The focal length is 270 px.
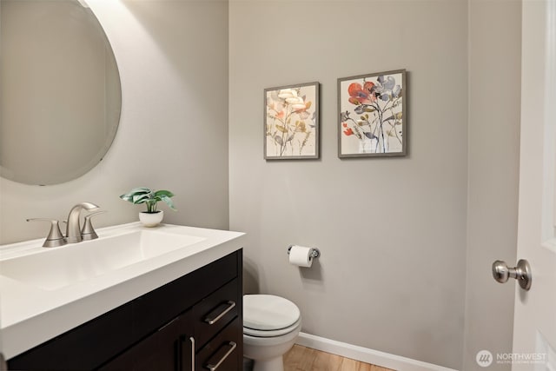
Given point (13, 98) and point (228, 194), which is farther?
point (228, 194)

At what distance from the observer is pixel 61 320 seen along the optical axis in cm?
52

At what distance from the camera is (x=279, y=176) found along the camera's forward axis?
1.92 metres

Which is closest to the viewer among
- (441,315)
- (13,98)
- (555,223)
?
(555,223)

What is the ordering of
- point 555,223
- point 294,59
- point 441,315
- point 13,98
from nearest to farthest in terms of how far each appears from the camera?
point 555,223
point 13,98
point 441,315
point 294,59

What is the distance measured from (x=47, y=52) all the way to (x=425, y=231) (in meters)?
1.96

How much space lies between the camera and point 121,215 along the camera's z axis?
1.26 metres

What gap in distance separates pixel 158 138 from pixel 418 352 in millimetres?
1934

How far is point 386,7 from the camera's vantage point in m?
1.61

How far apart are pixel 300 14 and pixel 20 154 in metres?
1.73

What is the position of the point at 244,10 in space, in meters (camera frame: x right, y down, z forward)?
(-0.25, -1.30, 2.00)

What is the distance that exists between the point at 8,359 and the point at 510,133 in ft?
4.74

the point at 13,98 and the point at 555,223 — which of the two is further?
the point at 13,98

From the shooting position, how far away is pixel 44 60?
3.29 ft

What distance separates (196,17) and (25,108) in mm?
1175

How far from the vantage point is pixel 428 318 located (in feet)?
5.15

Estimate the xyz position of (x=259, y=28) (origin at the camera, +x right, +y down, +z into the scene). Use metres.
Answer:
(-0.14, -1.14, 1.96)

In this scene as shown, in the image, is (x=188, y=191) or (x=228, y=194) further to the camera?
(x=228, y=194)

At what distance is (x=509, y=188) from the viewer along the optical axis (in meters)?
0.95

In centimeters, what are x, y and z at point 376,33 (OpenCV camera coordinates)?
(60, -92, 164)

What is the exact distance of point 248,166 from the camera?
2.02 meters

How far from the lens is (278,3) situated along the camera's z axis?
6.21 ft

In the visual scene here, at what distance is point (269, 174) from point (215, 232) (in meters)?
0.86
